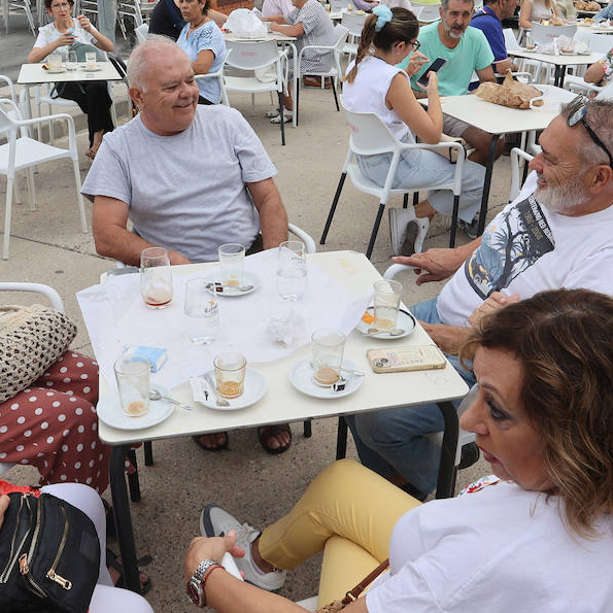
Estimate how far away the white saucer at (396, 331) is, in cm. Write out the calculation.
Edges: (356, 325), (416, 325)
Actual size ≈ 18.3 cm
Size in pixels = 416 − 356 = 60 px
Focal length ≈ 720 px
Depth = focal length × actual size / size in pixels = 720 × 18.3 / 60 = 219.6 cm
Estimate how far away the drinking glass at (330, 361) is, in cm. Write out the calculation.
Edges: (328, 329), (326, 386)
Actual size ≈ 15.3 cm
Size in pixels = √((328 − 326)² + (386 − 329)²) = 57 px
Depth = focal length × actual size / size in pixels = 720 × 15.3 / 57 = 193.3 cm
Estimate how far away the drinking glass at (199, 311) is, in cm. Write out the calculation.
Edges: (201, 277), (201, 344)
Actual size ≈ 20.6 cm
Size in pixels = 344 − 277 = 67 px
Depth = focal length × actual size / size in pixels = 720 × 20.6 / 67 = 221.4 cm
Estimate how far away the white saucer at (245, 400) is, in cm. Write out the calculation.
Edges: (192, 392), (267, 386)
Actual size ≈ 19.7 cm
Size in pixels = √((267 − 192)² + (392 − 386)²) = 75 px
Depth = focal length × actual size / size in pixels = 720 × 19.7 / 75 = 189.1 cm
